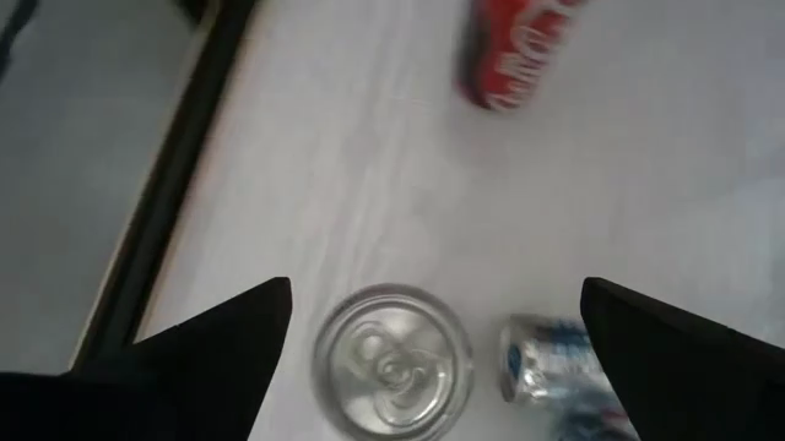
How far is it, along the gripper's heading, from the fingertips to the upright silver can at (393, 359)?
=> 1.8cm
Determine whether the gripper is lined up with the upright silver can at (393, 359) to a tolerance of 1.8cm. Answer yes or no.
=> No
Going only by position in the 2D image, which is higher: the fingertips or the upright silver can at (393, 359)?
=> The fingertips
